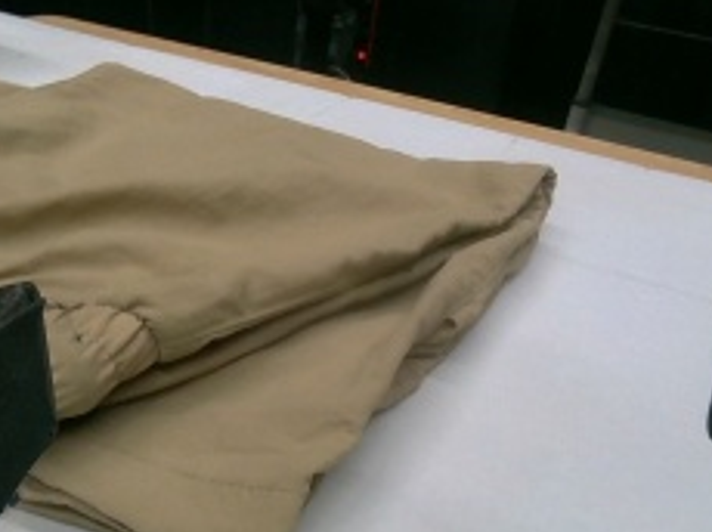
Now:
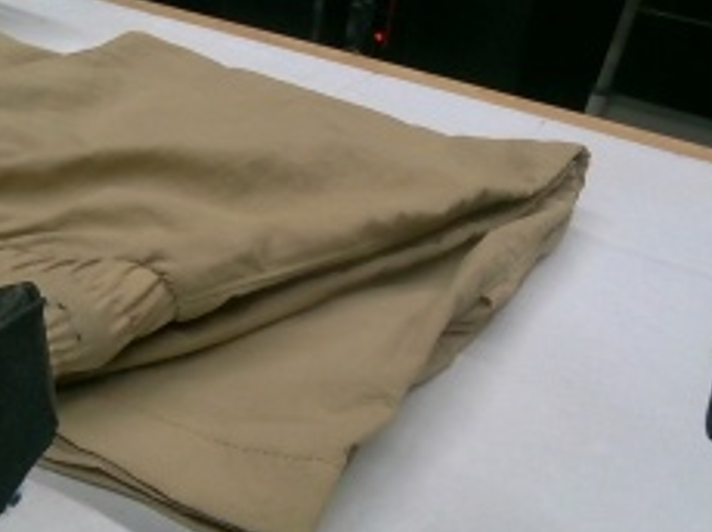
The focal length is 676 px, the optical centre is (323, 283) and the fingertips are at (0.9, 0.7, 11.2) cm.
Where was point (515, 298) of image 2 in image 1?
[482, 318]
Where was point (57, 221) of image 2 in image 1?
[32, 263]
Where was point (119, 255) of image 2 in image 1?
[100, 300]
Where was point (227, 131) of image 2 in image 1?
[197, 162]
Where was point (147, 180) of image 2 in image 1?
[121, 219]
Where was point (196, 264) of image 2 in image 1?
[178, 310]
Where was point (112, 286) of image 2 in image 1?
[97, 334]
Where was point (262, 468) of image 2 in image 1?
[227, 499]
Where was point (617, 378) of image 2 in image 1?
[585, 395]
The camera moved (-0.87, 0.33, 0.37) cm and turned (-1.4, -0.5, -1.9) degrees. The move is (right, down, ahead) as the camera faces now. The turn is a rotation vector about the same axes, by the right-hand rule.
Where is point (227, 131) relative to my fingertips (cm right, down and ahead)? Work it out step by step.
Same point in image 1: (197, 162)
Lens distortion: small
Corrected for the turn = (197, 162) rotated by (1.4, 0.5, 1.9) degrees = (207, 141)
Parallax in x = 207 - 227 = -20 px
Pixels from centre = 207 - 323 = -116 px
Depth = (focal length × move right - pixels from centre × move ahead) / parallax = (676 × (-0.87) - (-116) × 0.37) / (-20) = (-588.12 - (-42.92)) / (-20) = -545.2 / (-20) = 27.3 cm
Right of the camera = (x - centre x) × depth / focal length = (227 - 323) × 27.3 / 676 = -3.9 cm
Down from the camera = (y - centre y) × depth / focal length = (131 - 283) × 27.3 / 676 = -6.1 cm
From the fingertips = (right, down, depth) - fingertips = (-3.9, -6.1, 27.3) - (0.9, 0.7, 11.2) = (-4.8, -6.8, 16.1) cm
If I closed now, would that point be between the fingertips? no
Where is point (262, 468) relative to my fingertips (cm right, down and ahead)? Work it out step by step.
Same point in image 1: (227, 499)
Lens distortion: small
Corrected for the turn = (227, 499) rotated by (1.4, 0.5, 1.9) degrees = (227, 478)
Parallax in x = 227 - 262 = -35 px
Pixels from centre = 227 - 323 = -96 px
Depth = (focal length × move right - pixels from centre × move ahead) / parallax = (676 × (-0.87) - (-96) × 0.37) / (-35) = (-588.12 - (-35.52)) / (-35) = -552.6 / (-35) = 15.8 cm
Right of the camera = (x - centre x) × depth / focal length = (262 - 323) × 15.8 / 676 = -1.4 cm
Down from the camera = (y - centre y) × depth / focal length = (468 - 283) × 15.8 / 676 = 4.3 cm
From the fingertips = (right, down, depth) - fingertips = (-1.4, 4.3, 15.8) - (0.9, 0.7, 11.2) = (-2.3, 3.6, 4.6) cm
If I closed now, would that point be between the fingertips? no
